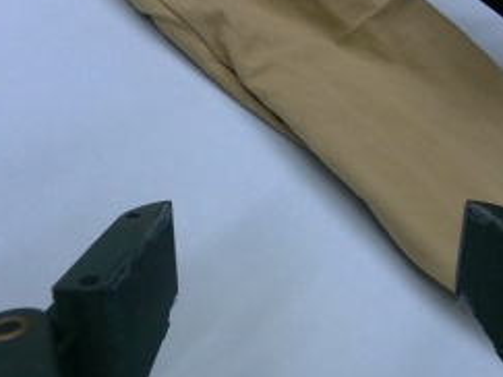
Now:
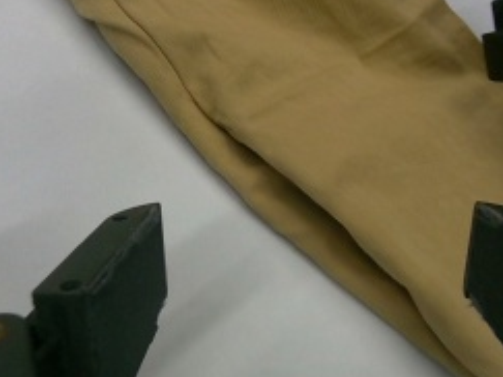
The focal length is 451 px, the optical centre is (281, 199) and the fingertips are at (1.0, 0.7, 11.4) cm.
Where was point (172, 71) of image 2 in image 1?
[203, 44]
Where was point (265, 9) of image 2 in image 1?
[265, 0]
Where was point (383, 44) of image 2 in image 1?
[362, 24]
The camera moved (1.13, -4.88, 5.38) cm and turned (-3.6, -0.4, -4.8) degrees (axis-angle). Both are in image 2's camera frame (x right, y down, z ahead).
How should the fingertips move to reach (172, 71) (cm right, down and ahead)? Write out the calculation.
In image 1: (203, 44)
Lens distortion: small
Without the rotation = (203, 44) rotated by (3.6, 0.4, 4.8) degrees = (219, 6)
Shift in y = 6 - 71 = -65 px
Pixels from centre = 6 - 199 = -193 px
Depth = (focal length × move down - pixels from centre × move ahead) / shift = (451 × (-4.88) - (-193) × 5.38) / (-65) = (-2200.88 - (-1038.34)) / (-65) = -1162.54 / (-65) = 17.9 cm
Right of the camera = (x - centre x) × depth / focal length = (172 - 281) × 17.9 / 451 = -4.3 cm
Down from the camera = (y - centre y) × depth / focal length = (71 - 199) × 17.9 / 451 = -5.1 cm
Offset = (right, down, depth) - fingertips = (-4.3, -5.1, 17.9) - (1.0, 0.7, 11.4) = (-5.3, -5.8, 6.5) cm
Would the fingertips close on that exact spot? no
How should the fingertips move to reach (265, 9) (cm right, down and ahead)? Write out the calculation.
In image 1: (265, 0)
Lens distortion: small
Without the rotation = (265, 0) rotated by (3.6, 0.4, 4.8) degrees = (286, -35)
Shift in y = -35 - 9 = -44 px
Pixels from centre = -35 - 199 = -234 px
Depth = (focal length × move down - pixels from centre × move ahead) / shift = (451 × (-4.88) - (-234) × 5.38) / (-44) = (-2200.88 - (-1258.92)) / (-44) = -941.96 / (-44) = 21.4 cm
Right of the camera = (x - centre x) × depth / focal length = (265 - 281) × 21.4 / 451 = -0.8 cm
Down from the camera = (y - centre y) × depth / focal length = (9 - 199) × 21.4 / 451 = -9.0 cm
Offset = (right, down, depth) - fingertips = (-0.8, -9.0, 21.4) - (1.0, 0.7, 11.4) = (-1.8, -9.7, 10.0) cm
Would the fingertips close on that exact spot? no
